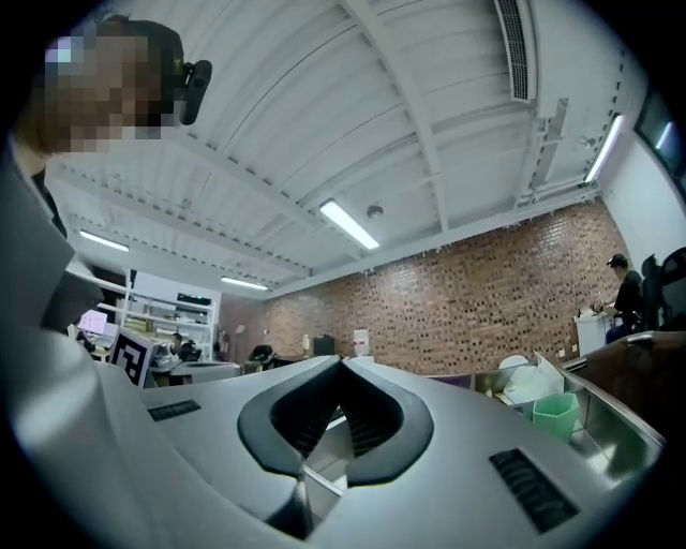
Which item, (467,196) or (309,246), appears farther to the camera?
(309,246)

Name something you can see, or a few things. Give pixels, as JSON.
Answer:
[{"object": "green cup", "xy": [555, 414]}]

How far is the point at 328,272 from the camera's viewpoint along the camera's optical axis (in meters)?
4.561

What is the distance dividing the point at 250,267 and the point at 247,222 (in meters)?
2.244

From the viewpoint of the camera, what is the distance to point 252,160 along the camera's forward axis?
5.578ft

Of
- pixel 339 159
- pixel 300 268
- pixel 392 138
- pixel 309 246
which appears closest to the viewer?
pixel 392 138

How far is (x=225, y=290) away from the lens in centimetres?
521.5

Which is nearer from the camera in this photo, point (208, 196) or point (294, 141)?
point (294, 141)

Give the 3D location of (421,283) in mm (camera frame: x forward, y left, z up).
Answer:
(2973, -1655, -109)

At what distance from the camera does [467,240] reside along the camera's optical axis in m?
2.569

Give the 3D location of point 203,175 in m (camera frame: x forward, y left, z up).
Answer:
(1.747, 1.981, 1.519)

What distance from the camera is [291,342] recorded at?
494.4 centimetres

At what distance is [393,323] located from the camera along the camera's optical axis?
123.84 inches

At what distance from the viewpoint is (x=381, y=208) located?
6.734ft

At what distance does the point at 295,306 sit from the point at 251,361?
2.638 metres

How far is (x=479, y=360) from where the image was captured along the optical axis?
2034 mm

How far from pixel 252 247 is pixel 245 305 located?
4.903 m

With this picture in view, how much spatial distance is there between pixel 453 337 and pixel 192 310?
21.414ft
